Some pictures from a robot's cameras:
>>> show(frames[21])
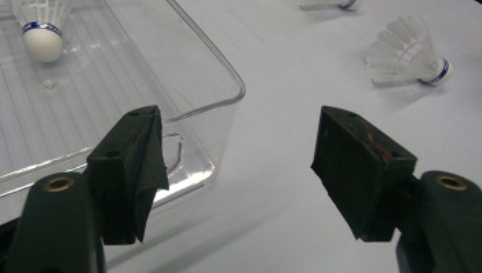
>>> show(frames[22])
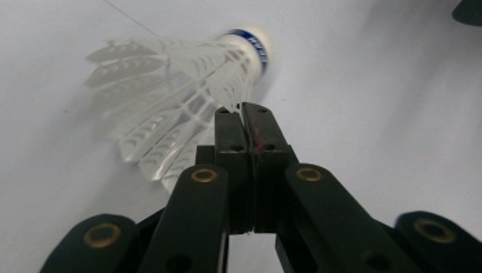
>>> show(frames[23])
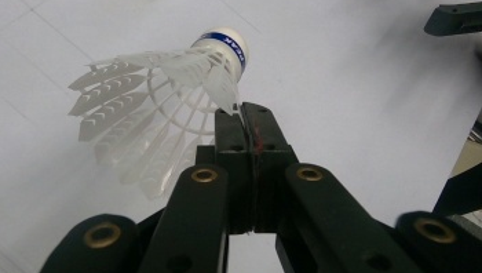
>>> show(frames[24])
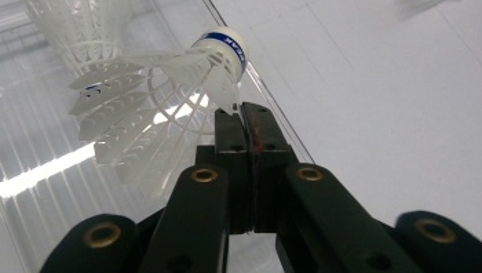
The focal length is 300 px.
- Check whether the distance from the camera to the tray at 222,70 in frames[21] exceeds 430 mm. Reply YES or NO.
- NO
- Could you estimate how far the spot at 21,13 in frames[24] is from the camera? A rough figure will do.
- 219 mm
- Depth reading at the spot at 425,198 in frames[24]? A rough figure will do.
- 234 mm
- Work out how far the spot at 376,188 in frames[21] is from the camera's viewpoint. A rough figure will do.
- 82 mm
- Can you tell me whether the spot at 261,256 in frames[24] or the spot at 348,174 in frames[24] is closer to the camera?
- The spot at 261,256 in frames[24]
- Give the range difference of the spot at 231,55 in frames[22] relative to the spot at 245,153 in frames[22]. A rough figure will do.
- 55 mm
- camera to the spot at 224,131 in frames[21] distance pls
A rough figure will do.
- 226 mm
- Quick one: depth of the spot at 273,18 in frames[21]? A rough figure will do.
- 345 mm
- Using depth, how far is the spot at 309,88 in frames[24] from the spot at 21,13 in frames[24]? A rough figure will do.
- 229 mm
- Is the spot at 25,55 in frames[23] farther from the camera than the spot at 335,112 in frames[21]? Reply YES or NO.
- YES
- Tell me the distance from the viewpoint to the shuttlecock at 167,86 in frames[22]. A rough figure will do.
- 131 mm
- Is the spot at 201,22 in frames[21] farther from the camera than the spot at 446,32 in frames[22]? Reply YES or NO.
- YES
